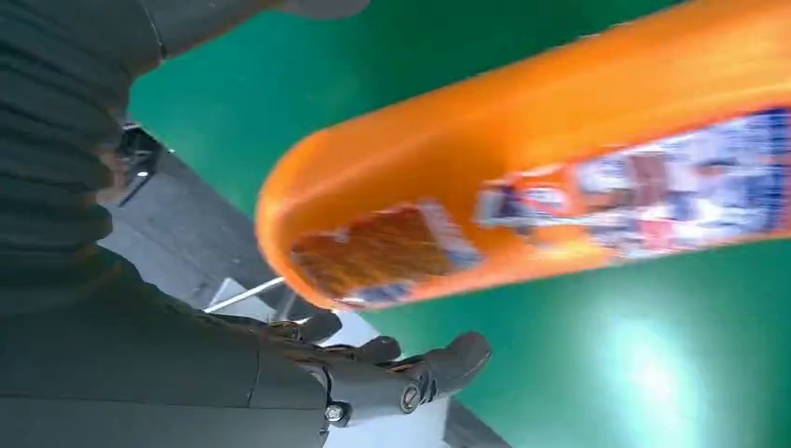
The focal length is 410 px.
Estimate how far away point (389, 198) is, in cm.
14.7
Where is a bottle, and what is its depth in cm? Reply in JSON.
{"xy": [521, 195], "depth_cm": 12.8}
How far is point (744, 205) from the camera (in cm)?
11.2
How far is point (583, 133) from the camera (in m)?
0.113
